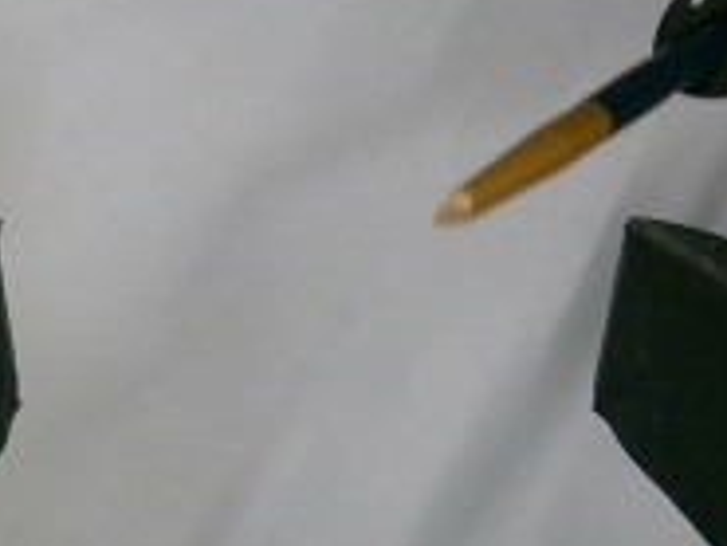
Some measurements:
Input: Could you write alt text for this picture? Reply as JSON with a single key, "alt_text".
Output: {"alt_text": "A slim stick with a dark blue shaft, a golden-brown section and a pale tip, seen over a pale grey surface between dark gripper jaws."}
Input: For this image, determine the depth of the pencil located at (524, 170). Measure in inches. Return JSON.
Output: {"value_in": 6.3}
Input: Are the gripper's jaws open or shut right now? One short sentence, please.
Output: The gripper is open, with its jaws wide apart.
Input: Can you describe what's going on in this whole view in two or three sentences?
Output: A slim, brush- or pencil-like object comes in from the upper right, with a dark blue shaft, a golden-brown section and a pale tip. Behind it is a plain, pale grey surface with soft folds or shadows. Dark gripper jaws show at the left and right edges, and another dark shape sits in the top right corner.
